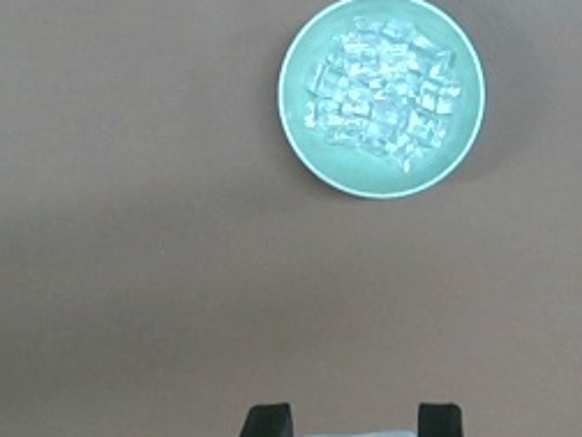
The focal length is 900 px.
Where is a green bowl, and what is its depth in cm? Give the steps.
Location: (356, 172)
Opposite edges: (280, 95), (483, 95)
Size in the image = 483 - 280 = 203 px
Physical size ≈ 13.4 cm
Distance from the camera = focal length · physical size / size in the image = 900 · 13.4 / 203 = 59.4 cm
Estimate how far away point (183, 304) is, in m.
0.649
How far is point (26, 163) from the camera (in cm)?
63.5
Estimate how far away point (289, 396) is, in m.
0.659
